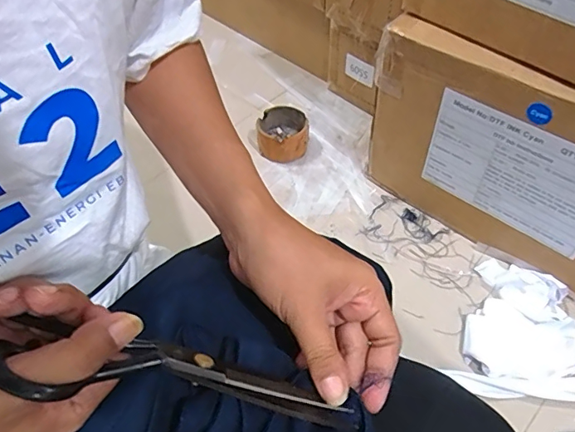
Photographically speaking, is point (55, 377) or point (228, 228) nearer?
point (55, 377)

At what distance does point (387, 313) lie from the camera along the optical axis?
1.110ft

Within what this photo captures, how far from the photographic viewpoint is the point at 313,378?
31.5cm

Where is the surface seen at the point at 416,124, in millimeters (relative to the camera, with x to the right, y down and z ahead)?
(165, -117, 610)

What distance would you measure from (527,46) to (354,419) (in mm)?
391

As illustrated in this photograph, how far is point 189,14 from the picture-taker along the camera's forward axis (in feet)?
1.358

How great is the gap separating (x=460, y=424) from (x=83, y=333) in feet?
0.965

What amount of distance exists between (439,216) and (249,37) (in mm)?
549

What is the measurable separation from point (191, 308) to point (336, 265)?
4.54 inches

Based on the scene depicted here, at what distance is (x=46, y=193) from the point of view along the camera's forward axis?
0.275m

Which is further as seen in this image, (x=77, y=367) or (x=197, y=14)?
(x=197, y=14)

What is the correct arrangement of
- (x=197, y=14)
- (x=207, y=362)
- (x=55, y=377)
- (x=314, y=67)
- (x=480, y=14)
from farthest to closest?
1. (x=314, y=67)
2. (x=480, y=14)
3. (x=197, y=14)
4. (x=207, y=362)
5. (x=55, y=377)

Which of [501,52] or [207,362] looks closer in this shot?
[207,362]

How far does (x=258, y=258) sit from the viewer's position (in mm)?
327

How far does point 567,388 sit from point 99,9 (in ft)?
1.861

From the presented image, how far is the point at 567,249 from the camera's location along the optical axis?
562mm

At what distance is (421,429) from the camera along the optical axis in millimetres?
364

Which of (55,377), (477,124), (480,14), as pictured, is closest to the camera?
(55,377)

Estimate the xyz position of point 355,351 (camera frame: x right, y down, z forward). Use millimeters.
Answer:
(49, 96, 342)

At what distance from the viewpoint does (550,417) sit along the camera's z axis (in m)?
0.518

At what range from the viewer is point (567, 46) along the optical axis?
0.446m

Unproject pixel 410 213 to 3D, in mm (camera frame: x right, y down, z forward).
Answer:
(178, -3, 696)

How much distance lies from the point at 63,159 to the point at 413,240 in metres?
0.510
